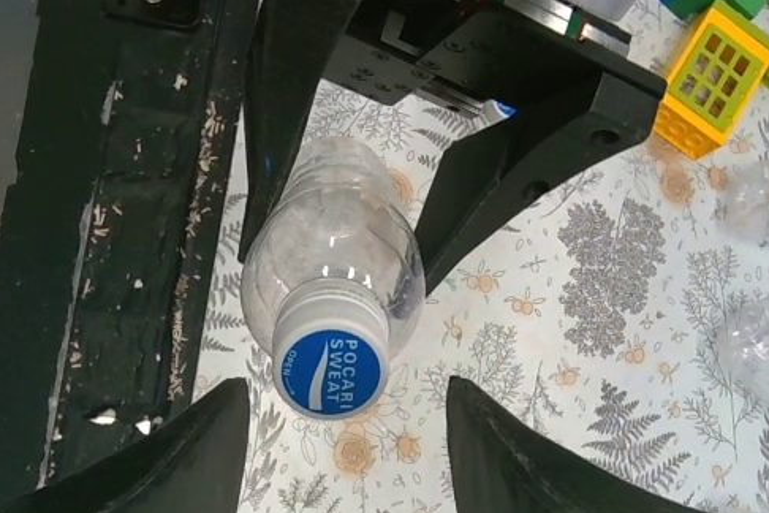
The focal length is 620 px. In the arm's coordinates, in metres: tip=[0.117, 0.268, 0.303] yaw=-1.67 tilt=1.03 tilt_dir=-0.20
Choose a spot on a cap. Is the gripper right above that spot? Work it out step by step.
Cap: at (329, 339)
Spot straight below the gripper: (343, 391)
Gap right in the image ≈ -0.004 m
Gap up in the image ≈ 0.013 m
Image right, in the arm's axes = (cos(yaw), sin(yaw)) = (cos(-1.67), sin(-1.67)) = (-0.099, -0.995)
Image up, in the arm's axes = (-sin(yaw), cos(yaw)) = (0.995, -0.099)
Move = gap right × image right + gap up × image up = -0.004 × (-0.099, -0.995) + 0.013 × (0.995, -0.099) = (0.013, 0.003) m
New position = tip + move = (0.117, 0.268) + (0.013, 0.003) = (0.130, 0.271) m
Distance to move = √(0.013² + 0.003²) = 0.013 m
Lined up (within 0.02 m)? 0.013 < 0.02, so yes
